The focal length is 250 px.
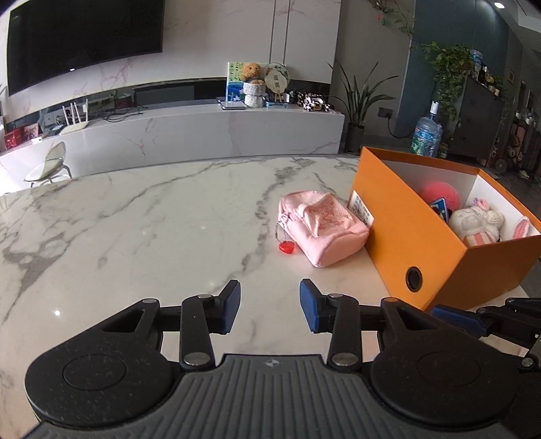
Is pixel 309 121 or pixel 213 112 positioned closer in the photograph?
pixel 213 112

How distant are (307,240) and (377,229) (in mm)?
95

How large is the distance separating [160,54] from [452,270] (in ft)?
5.85

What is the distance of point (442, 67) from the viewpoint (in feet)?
5.36

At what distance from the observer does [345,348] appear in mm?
65

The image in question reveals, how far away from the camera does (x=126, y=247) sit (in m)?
0.30

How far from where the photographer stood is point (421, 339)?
6.1cm

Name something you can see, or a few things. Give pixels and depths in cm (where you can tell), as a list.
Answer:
- pink ball (441, 193)
- red heart charm (287, 247): 32.0 cm
- white knitted bunny (478, 220): 24.4 cm
- pink pouch (321, 228): 30.7 cm
- orange box (406, 243): 24.6 cm

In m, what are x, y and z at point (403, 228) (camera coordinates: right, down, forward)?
(0.144, 0.003, 0.252)

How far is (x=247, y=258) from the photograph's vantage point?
30.7 centimetres

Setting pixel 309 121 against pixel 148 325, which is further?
pixel 309 121

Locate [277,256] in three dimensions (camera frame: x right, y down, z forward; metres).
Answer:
(0.007, 0.039, 0.315)

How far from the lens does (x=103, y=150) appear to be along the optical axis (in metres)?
1.26

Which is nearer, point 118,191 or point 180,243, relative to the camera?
point 180,243

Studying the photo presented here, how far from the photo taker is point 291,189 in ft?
1.48

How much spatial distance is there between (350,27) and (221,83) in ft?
3.64

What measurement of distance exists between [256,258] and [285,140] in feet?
4.74

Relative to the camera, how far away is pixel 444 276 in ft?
0.61
